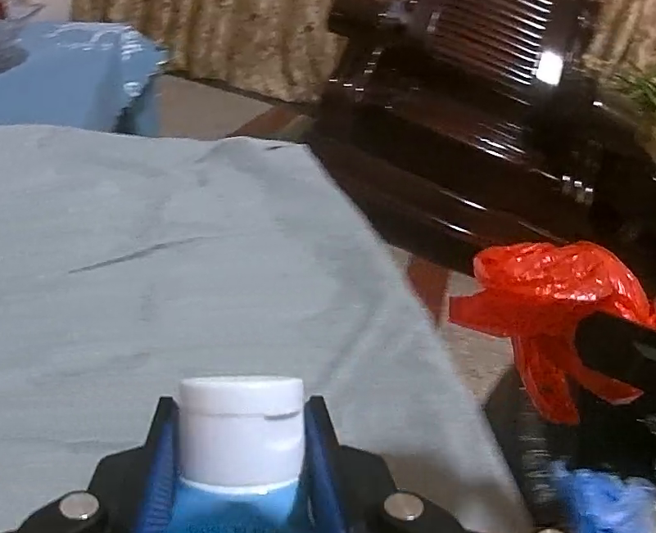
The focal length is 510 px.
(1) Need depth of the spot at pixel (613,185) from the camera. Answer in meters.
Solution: Looking through the camera, the spot at pixel (613,185) is about 1.56 meters away.
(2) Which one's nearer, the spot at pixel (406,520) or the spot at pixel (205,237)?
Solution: Weighing the spot at pixel (406,520) against the spot at pixel (205,237) for camera distance, the nearer is the spot at pixel (406,520).
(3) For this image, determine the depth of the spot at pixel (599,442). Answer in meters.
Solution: The depth of the spot at pixel (599,442) is 0.41 meters.
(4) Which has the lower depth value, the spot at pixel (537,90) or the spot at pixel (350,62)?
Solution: Depth-wise, of the spot at pixel (537,90) and the spot at pixel (350,62), the nearer is the spot at pixel (350,62).
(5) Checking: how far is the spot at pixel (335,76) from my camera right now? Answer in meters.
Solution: The spot at pixel (335,76) has a depth from the camera of 1.28 meters.
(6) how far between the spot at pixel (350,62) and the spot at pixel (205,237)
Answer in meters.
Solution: Taking depth into account, the spot at pixel (350,62) and the spot at pixel (205,237) are 1.07 meters apart.
